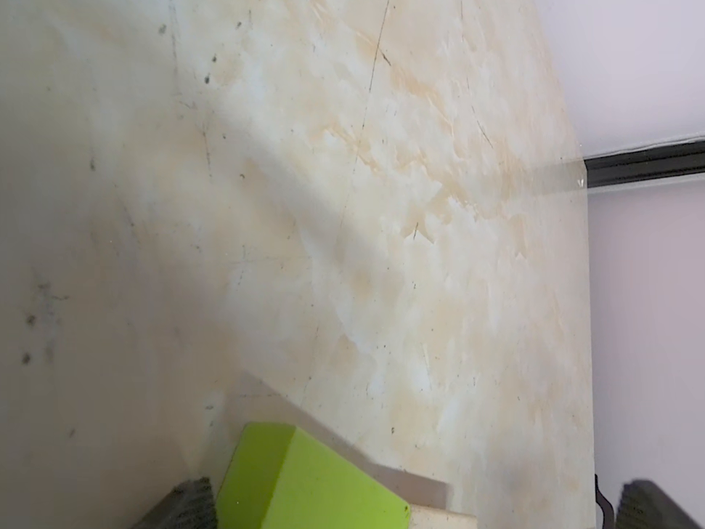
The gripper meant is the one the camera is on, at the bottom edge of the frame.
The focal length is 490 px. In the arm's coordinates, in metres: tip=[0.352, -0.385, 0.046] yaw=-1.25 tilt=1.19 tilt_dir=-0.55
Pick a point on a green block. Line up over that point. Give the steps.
Green block: at (309, 522)
Going straight down, the gripper lands at: (322, 495)
Error right in the image ≈ -0.004 m
Error up in the image ≈ -0.004 m
Image right, in the arm's axes = (cos(yaw), sin(yaw)) = (cos(-1.25), sin(-1.25)) = (0.315, -0.949)
Image up, in the arm's axes = (-sin(yaw), cos(yaw)) = (0.949, 0.315)
Move = error right × image right + error up × image up = -0.004 × (0.315, -0.949) + (-0.004) × (0.949, 0.315) = (-0.005, 0.003) m
Target = tip + move = (0.352, -0.385) + (-0.005, 0.003) = (0.347, -0.382) m
Distance to move = √((-0.005)² + 0.003²) = 0.006 m
Already lined up (within 0.02 m)? 0.006 < 0.02, so yes
